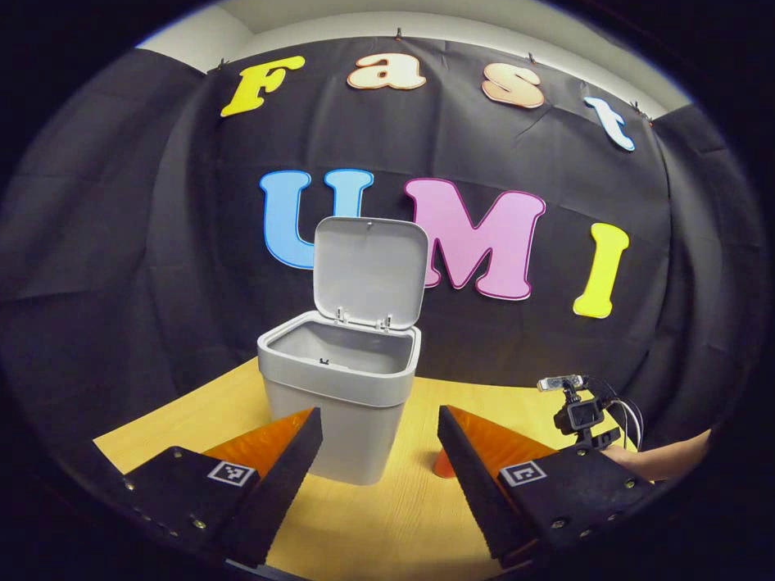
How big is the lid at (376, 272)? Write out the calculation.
Real size ≈ 19.5 cm
Opposite edges: (313, 267), (424, 277)
Apparent size = √((424 - 313)² + (277 - 267)²) = 111 px
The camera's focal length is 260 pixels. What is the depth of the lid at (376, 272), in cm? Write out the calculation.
Depth = focal length · real size / apparent size = 260 · 19.5 / 111 = 45.7 cm
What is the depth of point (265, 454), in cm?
8.6
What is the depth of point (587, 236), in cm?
53.2
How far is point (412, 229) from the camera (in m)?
0.407
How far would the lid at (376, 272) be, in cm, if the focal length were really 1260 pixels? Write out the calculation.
Depth = focal length · real size / apparent size = 1260 · 19.5 / 111 = 221.4 cm
